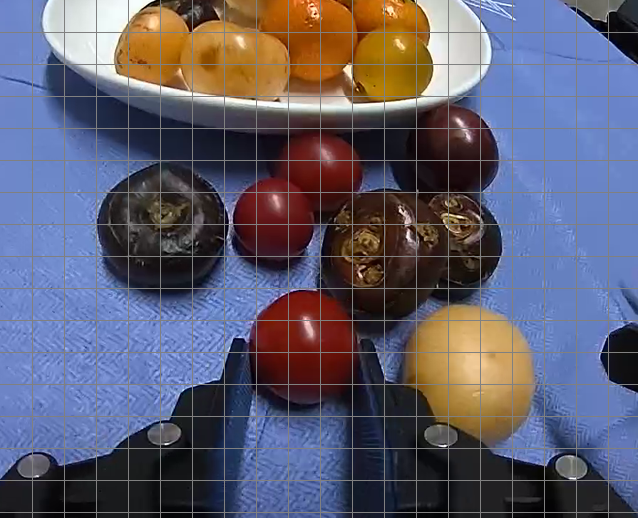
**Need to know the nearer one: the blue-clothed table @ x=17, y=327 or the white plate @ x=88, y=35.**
Depth-wise, of the blue-clothed table @ x=17, y=327 and the white plate @ x=88, y=35, the nearer is the blue-clothed table.

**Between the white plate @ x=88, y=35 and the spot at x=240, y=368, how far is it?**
Taking depth into account, the spot at x=240, y=368 and the white plate @ x=88, y=35 are 205 millimetres apart.

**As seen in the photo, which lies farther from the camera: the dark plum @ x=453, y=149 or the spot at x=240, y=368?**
Of the dark plum @ x=453, y=149 and the spot at x=240, y=368, the one with the larger depth is the dark plum @ x=453, y=149.

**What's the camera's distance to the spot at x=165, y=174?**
The depth of the spot at x=165, y=174 is 139 millimetres.

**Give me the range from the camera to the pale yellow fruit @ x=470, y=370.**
Looking through the camera, the pale yellow fruit @ x=470, y=370 is about 104 millimetres away.

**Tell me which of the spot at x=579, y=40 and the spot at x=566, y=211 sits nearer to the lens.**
Between the spot at x=579, y=40 and the spot at x=566, y=211, the lens is nearest to the spot at x=566, y=211.

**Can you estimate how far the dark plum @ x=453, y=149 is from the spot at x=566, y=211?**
As the crow flies, the spot at x=566, y=211 to the dark plum @ x=453, y=149 is 84 millimetres.

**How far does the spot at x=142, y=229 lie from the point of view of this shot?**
From the viewpoint of this photo, the spot at x=142, y=229 is 128 millimetres away.

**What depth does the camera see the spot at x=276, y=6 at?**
In this image, the depth of the spot at x=276, y=6 is roughly 175 millimetres.

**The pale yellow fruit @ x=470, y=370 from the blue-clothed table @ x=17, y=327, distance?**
In the real scene, the pale yellow fruit @ x=470, y=370 and the blue-clothed table @ x=17, y=327 are separated by 139 millimetres, point to point.

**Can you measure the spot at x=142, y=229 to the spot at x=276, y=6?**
The distance of the spot at x=142, y=229 from the spot at x=276, y=6 is about 121 millimetres.

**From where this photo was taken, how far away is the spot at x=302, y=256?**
The spot at x=302, y=256 sits 156 millimetres from the camera.

